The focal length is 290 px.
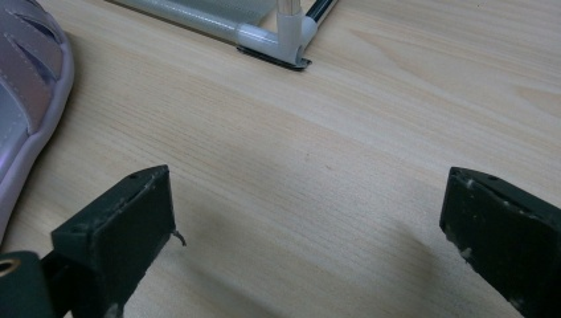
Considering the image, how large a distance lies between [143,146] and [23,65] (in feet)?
0.18

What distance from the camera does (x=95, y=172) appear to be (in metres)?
0.12

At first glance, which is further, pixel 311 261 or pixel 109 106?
pixel 109 106

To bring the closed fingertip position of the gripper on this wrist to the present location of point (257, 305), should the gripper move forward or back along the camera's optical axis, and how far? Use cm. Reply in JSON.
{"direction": "back", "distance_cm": 1.9}

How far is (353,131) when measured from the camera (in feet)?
0.42

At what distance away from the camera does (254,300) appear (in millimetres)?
95

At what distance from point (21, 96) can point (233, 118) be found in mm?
82

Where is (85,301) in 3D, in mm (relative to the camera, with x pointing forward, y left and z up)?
(58, 39, -29)

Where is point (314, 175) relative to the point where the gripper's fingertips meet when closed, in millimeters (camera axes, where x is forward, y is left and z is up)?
(5, -5, 0)

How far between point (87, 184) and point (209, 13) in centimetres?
10.5

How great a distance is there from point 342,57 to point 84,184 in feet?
0.44

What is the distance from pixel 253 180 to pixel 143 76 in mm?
83

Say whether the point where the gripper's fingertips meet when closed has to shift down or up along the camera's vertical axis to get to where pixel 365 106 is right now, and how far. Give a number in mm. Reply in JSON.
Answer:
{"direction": "up", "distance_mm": 31}

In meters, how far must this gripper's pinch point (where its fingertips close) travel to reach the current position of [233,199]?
0.03

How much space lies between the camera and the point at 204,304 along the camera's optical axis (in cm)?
9.4

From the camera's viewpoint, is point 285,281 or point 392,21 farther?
point 392,21

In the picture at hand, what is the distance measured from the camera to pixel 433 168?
0.12 m

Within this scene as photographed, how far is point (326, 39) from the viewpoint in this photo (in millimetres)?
160

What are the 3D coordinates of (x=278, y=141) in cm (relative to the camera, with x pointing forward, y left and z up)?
(12.6, 0.1, 0.8)

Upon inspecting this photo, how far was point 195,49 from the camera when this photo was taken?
0.511 ft

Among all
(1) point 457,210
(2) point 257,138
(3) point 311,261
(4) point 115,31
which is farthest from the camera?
(4) point 115,31

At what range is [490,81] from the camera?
144mm

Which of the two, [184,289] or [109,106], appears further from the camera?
[109,106]

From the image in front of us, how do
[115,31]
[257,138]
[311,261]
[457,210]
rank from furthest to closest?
1. [115,31]
2. [257,138]
3. [311,261]
4. [457,210]

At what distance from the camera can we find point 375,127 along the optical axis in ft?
0.42

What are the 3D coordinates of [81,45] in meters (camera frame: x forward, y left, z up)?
(0.159, 0.111, 0.063)

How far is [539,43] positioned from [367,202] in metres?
0.14
